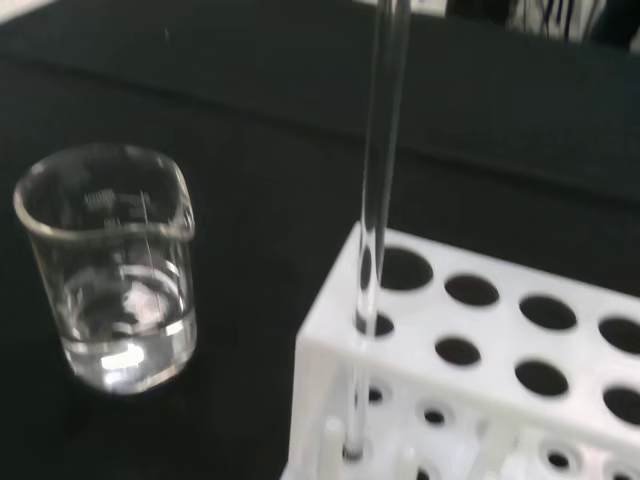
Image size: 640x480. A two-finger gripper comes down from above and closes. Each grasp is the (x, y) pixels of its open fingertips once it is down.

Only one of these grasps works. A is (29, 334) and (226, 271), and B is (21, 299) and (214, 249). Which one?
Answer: B

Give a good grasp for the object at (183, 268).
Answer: [[2, 259], [210, 224]]

